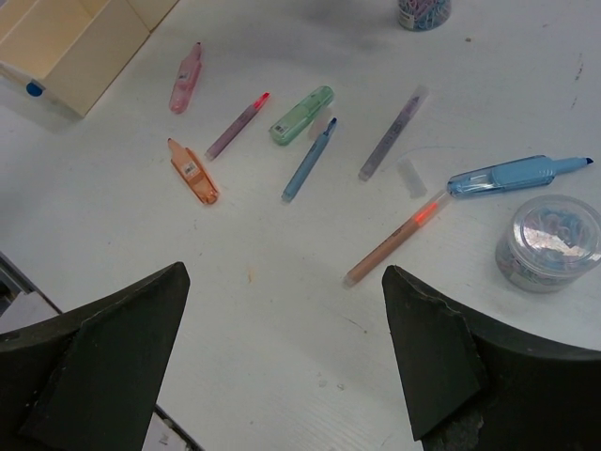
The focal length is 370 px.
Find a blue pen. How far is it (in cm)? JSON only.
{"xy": [309, 159], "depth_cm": 38.2}
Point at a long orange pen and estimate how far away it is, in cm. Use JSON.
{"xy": [394, 239], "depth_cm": 32.5}
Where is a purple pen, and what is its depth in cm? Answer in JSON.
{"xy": [237, 125], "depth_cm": 42.7}
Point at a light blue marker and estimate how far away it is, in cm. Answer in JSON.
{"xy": [512, 172], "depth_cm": 31.5}
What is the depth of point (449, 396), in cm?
8.6
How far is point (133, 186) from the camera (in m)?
0.45
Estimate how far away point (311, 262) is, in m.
0.35
